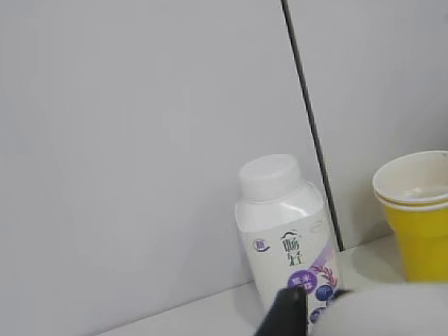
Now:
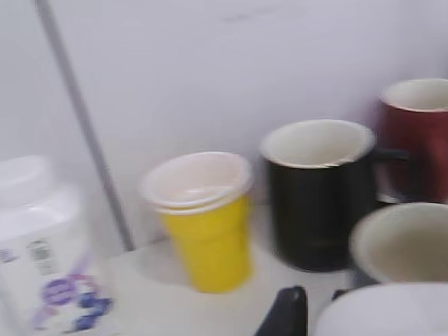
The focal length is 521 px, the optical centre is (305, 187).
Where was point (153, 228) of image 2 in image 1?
[365, 227]
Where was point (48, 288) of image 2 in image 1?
[293, 279]
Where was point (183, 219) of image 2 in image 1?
[417, 216]
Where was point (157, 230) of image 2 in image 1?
[369, 229]
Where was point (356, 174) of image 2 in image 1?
out of view
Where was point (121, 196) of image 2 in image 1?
[337, 196]
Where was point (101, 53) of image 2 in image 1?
[331, 57]
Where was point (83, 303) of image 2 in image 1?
[321, 295]
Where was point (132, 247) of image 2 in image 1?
[342, 246]
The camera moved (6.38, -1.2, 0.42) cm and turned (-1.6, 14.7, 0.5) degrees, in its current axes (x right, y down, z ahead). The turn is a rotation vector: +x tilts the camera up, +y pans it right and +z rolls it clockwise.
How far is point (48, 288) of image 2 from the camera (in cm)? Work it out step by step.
Same point in image 1: (293, 279)
Lens distortion: small
With the camera's turn undone = (293, 279) rotated by (1.6, -14.7, -0.5) degrees = (157, 268)
Shift in x = 157 - 48 = 109 px
Pixels from centre = 157 - 305 = -148 px
Depth = (focal length * move right - pixels from centre * move ahead) / shift = (521 * 6.38 - (-148) * 0.42) / 109 = (3323.98 - (-62.16)) / 109 = 3386.14 / 109 = 31.1 cm
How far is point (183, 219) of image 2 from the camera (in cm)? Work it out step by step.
Same point in image 1: (417, 216)
Lens distortion: small
With the camera's turn undone = (417, 216) rotated by (1.6, -14.7, -0.5) degrees = (282, 201)
Shift in x = 282 - 183 = 99 px
Pixels from centre = 282 - 305 = -23 px
Depth = (focal length * move right - pixels from centre * move ahead) / shift = (521 * 6.38 - (-23) * 0.42) / 99 = (3323.98 - (-9.66)) / 99 = 3333.64 / 99 = 33.7 cm
